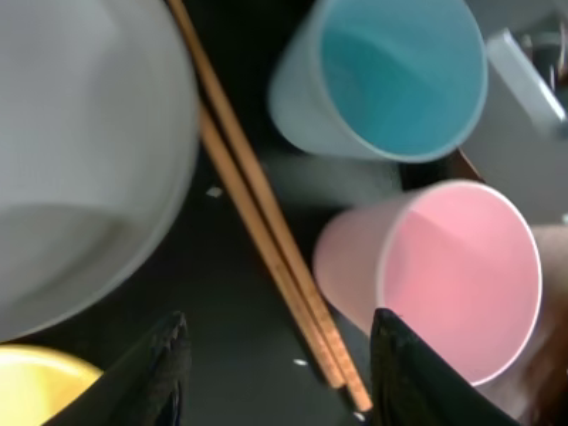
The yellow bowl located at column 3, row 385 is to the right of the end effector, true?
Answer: No
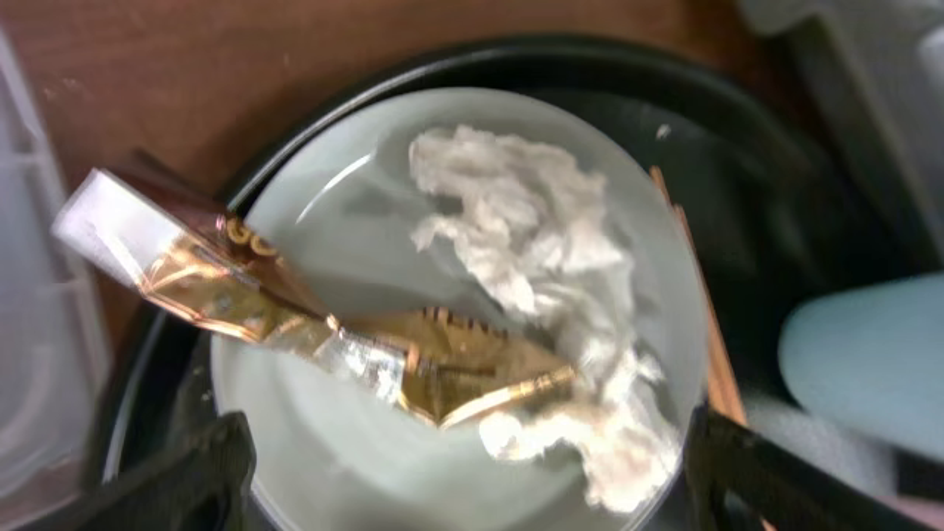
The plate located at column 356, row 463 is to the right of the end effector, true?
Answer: No
